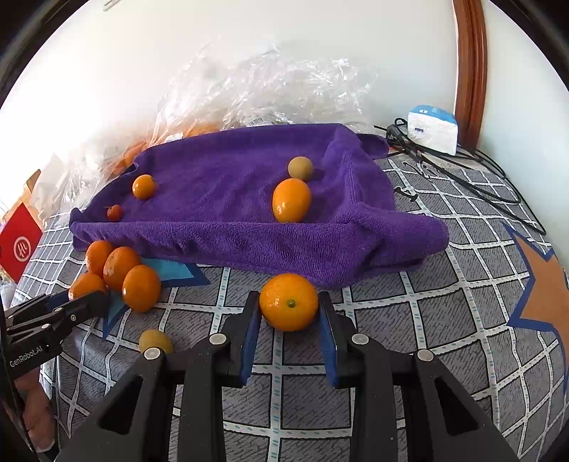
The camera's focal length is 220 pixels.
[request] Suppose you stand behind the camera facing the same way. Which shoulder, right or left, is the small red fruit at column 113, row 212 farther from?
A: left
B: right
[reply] B
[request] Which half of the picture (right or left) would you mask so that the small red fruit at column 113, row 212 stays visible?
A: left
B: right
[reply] B
